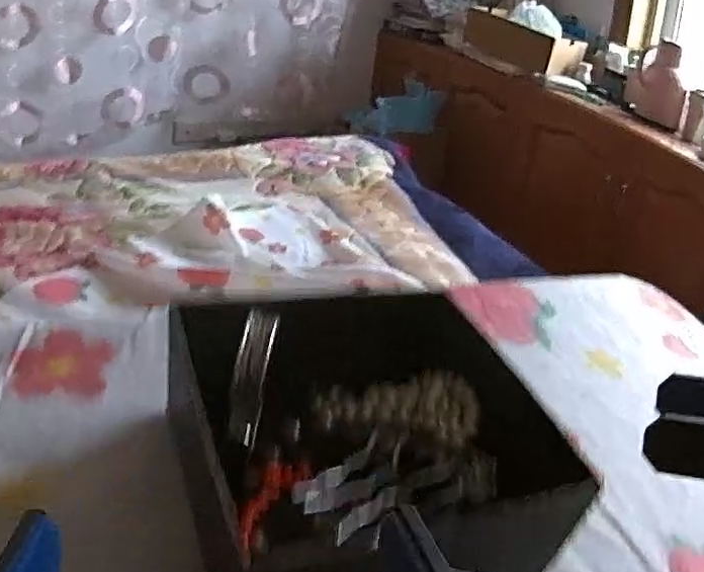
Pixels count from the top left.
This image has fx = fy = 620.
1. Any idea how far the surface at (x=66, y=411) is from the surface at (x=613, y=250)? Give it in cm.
150.3cm.
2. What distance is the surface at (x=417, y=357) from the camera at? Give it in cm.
29.0cm.
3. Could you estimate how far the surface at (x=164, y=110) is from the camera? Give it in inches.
77.0in.
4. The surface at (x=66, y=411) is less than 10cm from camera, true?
No.
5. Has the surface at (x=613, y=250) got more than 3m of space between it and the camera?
No.
